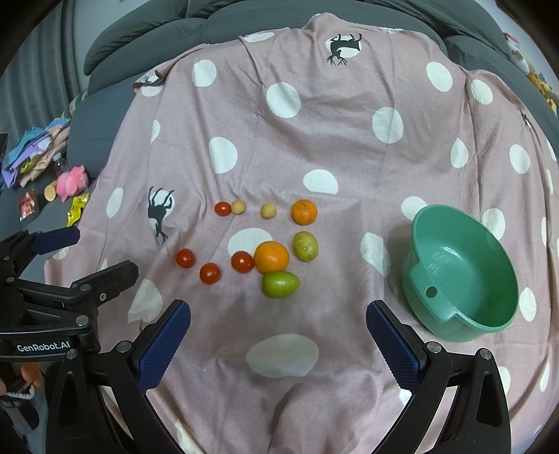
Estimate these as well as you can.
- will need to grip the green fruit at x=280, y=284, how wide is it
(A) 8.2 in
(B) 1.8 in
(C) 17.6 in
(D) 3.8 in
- B
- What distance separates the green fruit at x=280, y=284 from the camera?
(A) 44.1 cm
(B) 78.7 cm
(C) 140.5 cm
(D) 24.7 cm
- D
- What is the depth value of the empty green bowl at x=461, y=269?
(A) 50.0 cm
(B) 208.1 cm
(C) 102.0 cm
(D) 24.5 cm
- D
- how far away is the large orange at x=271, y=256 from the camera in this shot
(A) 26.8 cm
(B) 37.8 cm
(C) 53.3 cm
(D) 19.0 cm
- A
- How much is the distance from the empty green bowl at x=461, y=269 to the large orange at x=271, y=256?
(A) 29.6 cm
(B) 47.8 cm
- A
